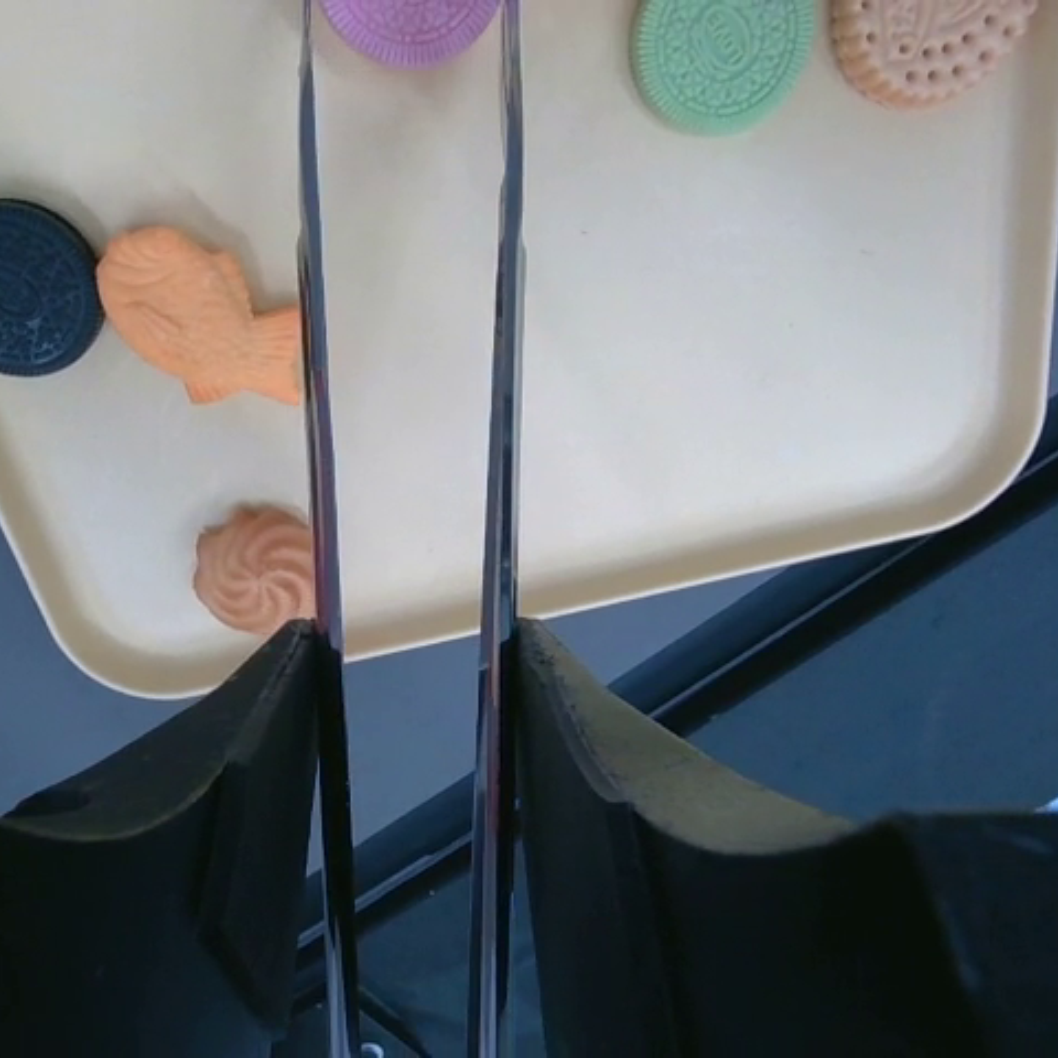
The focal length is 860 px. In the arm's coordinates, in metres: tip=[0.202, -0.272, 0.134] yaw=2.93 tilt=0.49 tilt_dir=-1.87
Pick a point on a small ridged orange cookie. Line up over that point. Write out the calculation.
Small ridged orange cookie: pixel (911, 54)
Where the gripper would land: (400, 444)
Gap right in the image ≈ 0.128 m
Gap up in the image ≈ 0.103 m
Image right, in the arm's axes = (cos(yaw), sin(yaw)) = (cos(2.93), sin(2.93)) = (-0.978, 0.210)
Image up, in the arm's axes = (-sin(yaw), cos(yaw)) = (-0.210, -0.978)
Move = gap right × image right + gap up × image up = 0.128 × (-0.978, 0.210) + 0.103 × (-0.210, -0.978) = (-0.147, -0.074) m
Target = tip + move = (0.202, -0.272) + (-0.147, -0.074) = (0.055, -0.346) m
Distance to move = √((-0.147)² + (-0.074)²) = 0.165 m
Already lined up (within 0.02 m)? 0.165 ≥ 0.02, so no
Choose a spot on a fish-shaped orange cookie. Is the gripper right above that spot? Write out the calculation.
Fish-shaped orange cookie: pixel (175, 298)
Where the gripper would land: (400, 444)
Gap right in the image ≈ -0.059 m
Gap up in the image ≈ 0.047 m
Image right, in the arm's axes = (cos(yaw), sin(yaw)) = (cos(2.93), sin(2.93)) = (-0.978, 0.210)
Image up, in the arm's axes = (-sin(yaw), cos(yaw)) = (-0.210, -0.978)
Move = gap right × image right + gap up × image up = -0.059 × (-0.978, 0.210) + 0.047 × (-0.210, -0.978) = (0.048, -0.058) m
Target = tip + move = (0.202, -0.272) + (0.048, -0.058) = (0.250, -0.330) m
Distance to move = √(0.048² + (-0.058)²) = 0.075 m
Lined up (within 0.02 m)? 0.075 ≥ 0.02, so no
